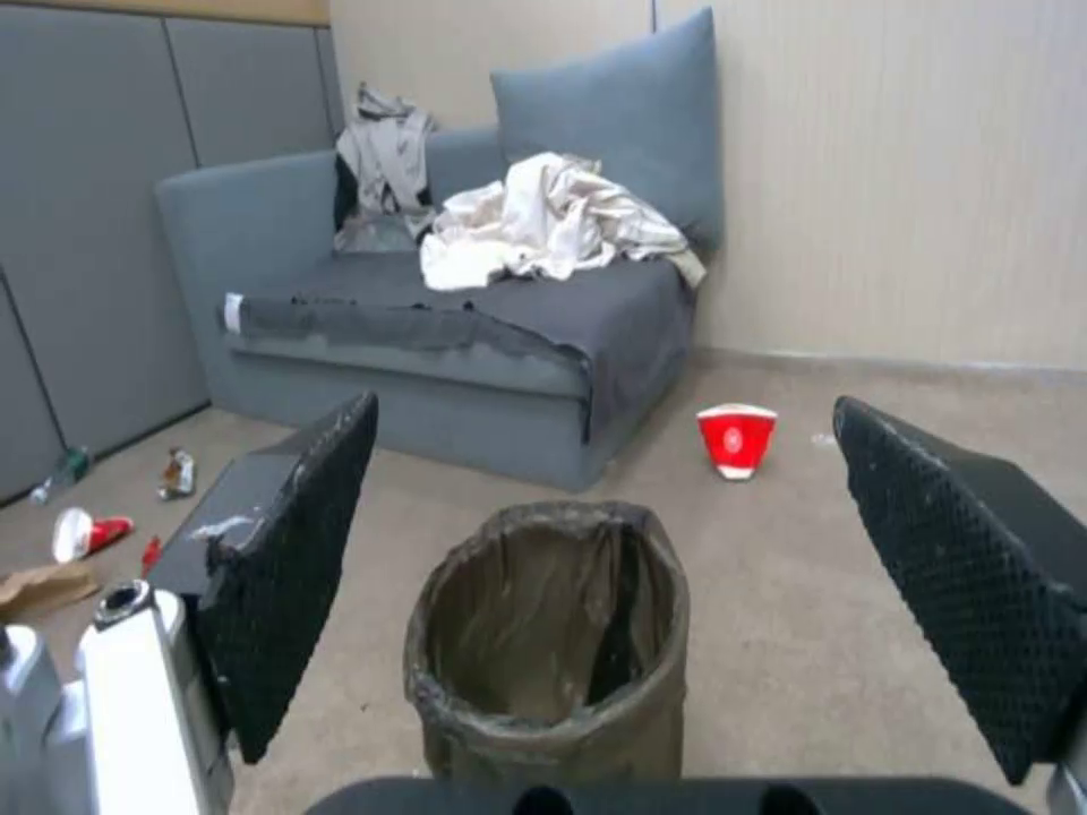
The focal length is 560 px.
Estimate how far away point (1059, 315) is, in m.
1.293
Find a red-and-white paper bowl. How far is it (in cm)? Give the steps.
Location: (736, 439)
Endpoints: (703, 442), (771, 442)
Apparent span = 771 − 703 = 68 px
True span ≈ 13.2 cm
Depth = focal length × true span ÷ apparent span = 560 × 13.2 ÷ 68 = 108.7 cm
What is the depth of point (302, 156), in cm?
184.3
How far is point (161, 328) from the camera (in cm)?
171.6
